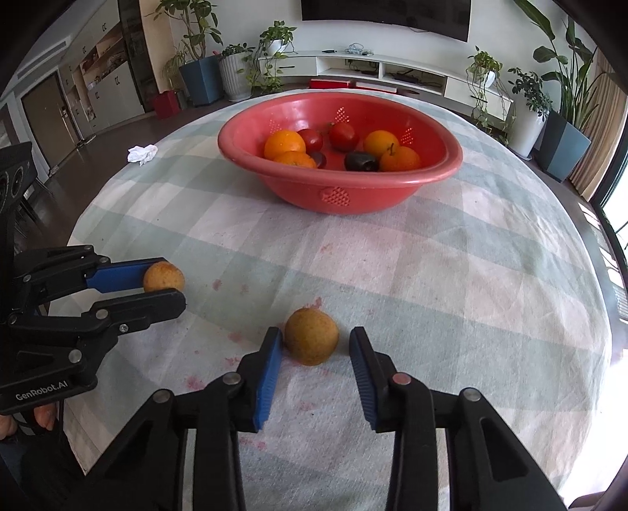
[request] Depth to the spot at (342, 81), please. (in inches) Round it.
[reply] I'd say 60 inches.
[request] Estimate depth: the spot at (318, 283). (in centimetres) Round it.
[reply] Roughly 15 centimetres from the viewpoint.
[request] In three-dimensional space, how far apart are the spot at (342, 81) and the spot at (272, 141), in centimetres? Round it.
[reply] Around 202 centimetres, point to point.
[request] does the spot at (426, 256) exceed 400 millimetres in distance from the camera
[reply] No.
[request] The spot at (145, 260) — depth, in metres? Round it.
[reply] 0.13 metres.
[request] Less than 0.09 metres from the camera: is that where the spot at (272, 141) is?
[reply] No.
